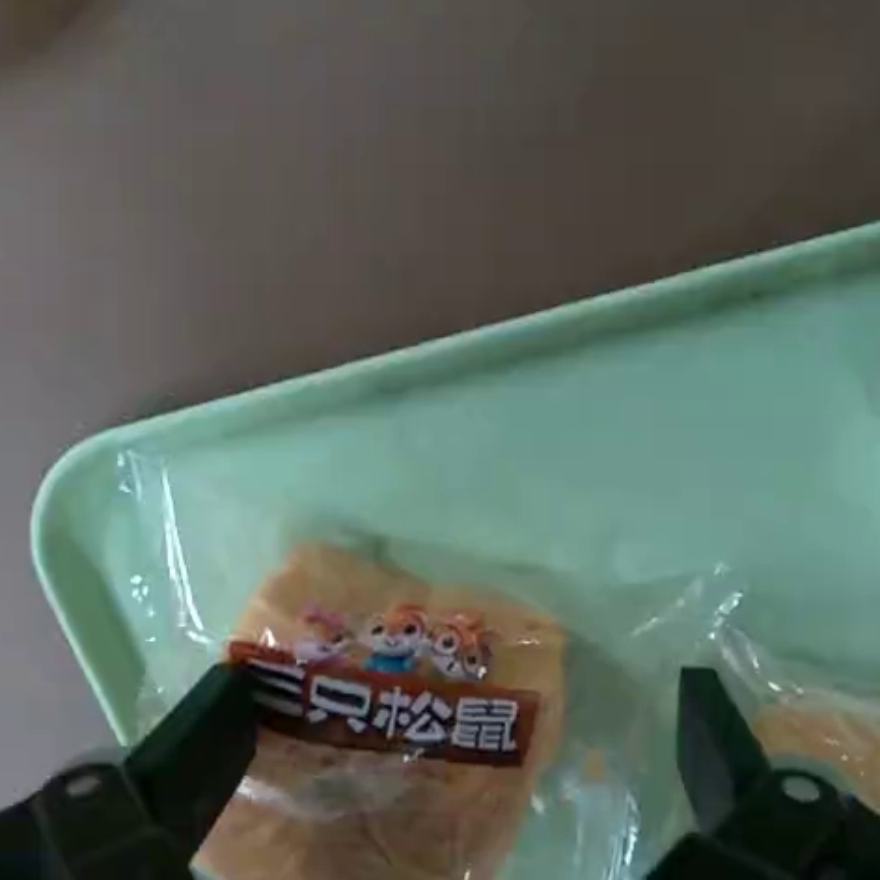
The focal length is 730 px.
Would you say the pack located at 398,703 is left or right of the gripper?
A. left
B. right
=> A
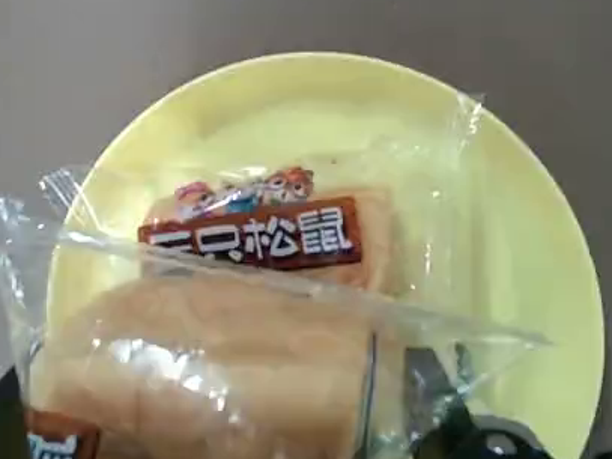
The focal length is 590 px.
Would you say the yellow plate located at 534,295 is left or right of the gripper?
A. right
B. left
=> A
